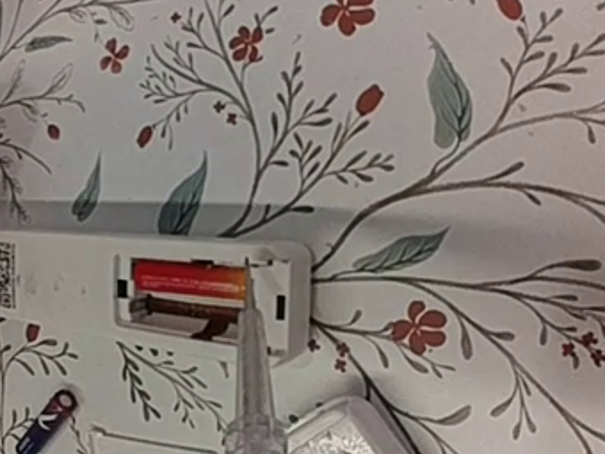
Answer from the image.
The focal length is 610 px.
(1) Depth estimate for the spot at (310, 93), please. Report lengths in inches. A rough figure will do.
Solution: approx. 7 in
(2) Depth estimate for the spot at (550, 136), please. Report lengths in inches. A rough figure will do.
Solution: approx. 6 in
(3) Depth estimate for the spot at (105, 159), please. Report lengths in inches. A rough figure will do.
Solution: approx. 9 in
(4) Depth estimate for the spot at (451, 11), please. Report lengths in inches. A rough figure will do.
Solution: approx. 6 in
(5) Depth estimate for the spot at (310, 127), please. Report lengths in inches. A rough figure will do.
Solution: approx. 7 in
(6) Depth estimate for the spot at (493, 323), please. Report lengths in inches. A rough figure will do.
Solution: approx. 6 in
